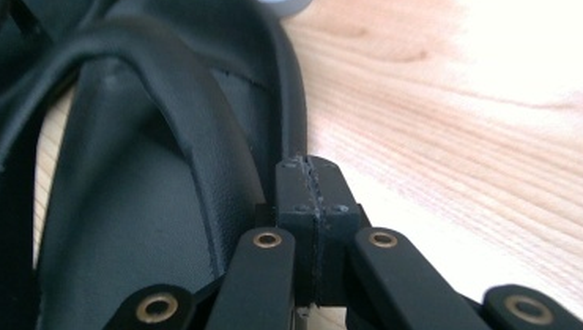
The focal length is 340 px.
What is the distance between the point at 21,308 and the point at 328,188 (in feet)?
0.458

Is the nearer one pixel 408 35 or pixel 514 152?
pixel 514 152

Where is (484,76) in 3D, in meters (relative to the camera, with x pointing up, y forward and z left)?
(0.042, 0.165, -0.091)

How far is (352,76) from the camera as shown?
0.173 m

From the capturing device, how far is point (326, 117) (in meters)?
0.166

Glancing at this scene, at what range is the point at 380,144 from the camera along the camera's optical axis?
157mm

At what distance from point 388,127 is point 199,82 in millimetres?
95

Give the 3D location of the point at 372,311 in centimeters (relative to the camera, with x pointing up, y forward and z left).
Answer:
(-2.8, 6.5, -1.5)

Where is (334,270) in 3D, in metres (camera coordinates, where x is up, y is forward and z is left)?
(-0.025, 0.080, -0.010)

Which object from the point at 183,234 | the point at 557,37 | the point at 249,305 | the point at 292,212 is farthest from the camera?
the point at 557,37

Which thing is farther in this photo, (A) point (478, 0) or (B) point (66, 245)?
(A) point (478, 0)

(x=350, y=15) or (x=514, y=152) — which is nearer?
(x=514, y=152)

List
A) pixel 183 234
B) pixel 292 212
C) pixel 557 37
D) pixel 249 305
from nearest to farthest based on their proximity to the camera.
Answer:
1. pixel 249 305
2. pixel 292 212
3. pixel 183 234
4. pixel 557 37

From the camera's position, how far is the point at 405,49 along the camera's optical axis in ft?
0.577

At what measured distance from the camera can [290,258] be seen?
0.066m

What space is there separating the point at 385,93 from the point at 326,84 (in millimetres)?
29

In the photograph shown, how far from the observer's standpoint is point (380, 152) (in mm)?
156

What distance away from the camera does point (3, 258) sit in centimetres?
13.4

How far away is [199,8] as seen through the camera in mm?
178

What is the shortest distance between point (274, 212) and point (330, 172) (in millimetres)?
20

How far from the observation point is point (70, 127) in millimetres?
173

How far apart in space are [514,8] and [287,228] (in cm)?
17.8

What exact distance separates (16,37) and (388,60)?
198mm
